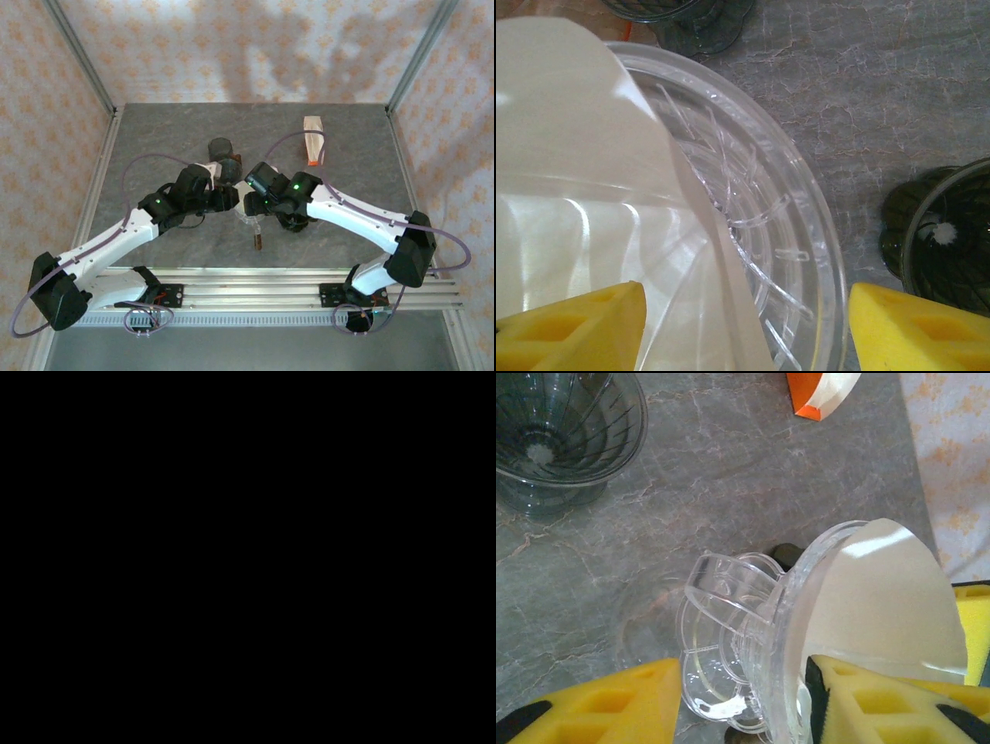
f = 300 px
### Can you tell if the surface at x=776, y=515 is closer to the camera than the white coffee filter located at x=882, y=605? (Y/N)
N.

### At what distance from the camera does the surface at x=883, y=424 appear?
546 millimeters.

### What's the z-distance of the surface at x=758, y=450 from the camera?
353 millimeters.

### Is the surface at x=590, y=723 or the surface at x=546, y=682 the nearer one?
The surface at x=590, y=723.

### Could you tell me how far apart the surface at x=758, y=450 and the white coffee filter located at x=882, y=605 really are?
246 millimeters.

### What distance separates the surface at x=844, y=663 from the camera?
83 millimeters.

